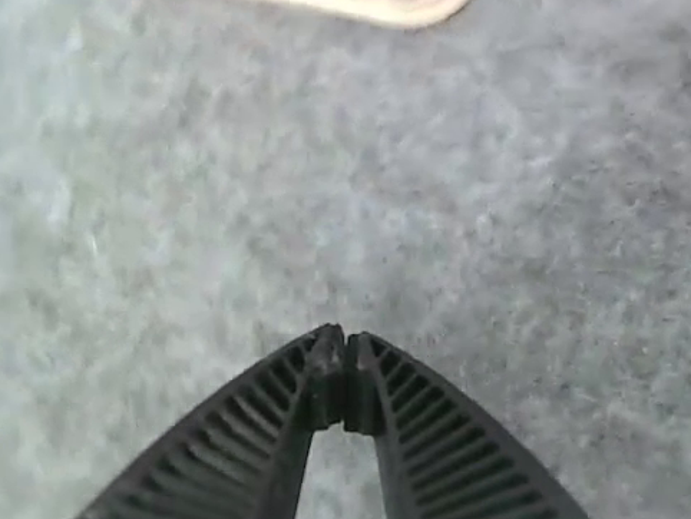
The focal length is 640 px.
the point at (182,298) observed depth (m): 0.152
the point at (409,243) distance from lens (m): 0.148
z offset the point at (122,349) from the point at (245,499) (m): 0.065
